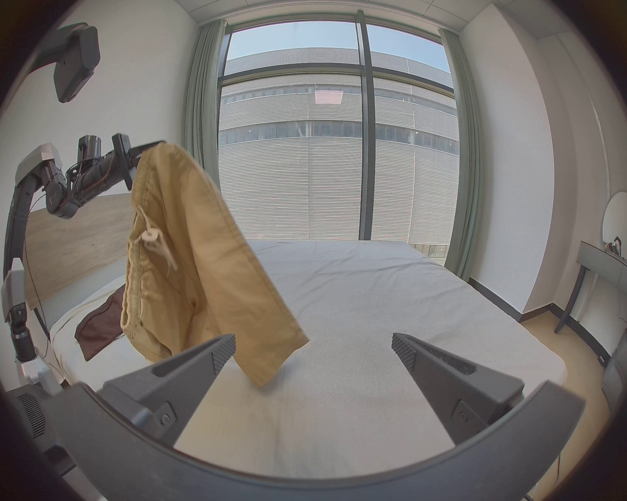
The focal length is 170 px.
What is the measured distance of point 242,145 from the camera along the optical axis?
1.343m

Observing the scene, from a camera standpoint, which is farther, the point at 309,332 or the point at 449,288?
the point at 449,288

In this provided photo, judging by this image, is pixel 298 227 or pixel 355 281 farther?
pixel 298 227

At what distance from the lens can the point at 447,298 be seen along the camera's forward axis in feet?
1.848

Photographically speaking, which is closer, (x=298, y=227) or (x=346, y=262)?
(x=346, y=262)

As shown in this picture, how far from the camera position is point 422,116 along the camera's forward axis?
1158mm

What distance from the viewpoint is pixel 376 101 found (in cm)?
115.5

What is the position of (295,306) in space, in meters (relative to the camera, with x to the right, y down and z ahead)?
(-0.061, 0.193, 0.565)

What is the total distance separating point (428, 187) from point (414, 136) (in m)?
0.486

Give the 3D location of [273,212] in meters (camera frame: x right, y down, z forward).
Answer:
(-0.371, -0.348, 1.529)

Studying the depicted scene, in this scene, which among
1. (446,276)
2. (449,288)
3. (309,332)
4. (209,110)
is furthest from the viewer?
(209,110)

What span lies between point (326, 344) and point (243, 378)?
8.57 inches

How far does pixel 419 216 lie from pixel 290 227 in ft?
4.018

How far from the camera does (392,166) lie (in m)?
1.306

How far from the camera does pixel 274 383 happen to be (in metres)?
0.298

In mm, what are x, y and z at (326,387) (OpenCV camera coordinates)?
(27, 283, 290)

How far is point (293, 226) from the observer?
1.572 metres

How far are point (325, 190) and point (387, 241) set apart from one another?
0.716 metres

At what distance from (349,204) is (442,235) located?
100.1 cm

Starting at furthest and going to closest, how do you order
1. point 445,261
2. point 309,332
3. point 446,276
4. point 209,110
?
point 445,261 → point 209,110 → point 446,276 → point 309,332

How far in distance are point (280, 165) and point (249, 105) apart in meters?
0.699

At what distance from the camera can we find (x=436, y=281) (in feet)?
2.334

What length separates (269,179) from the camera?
1445 millimetres
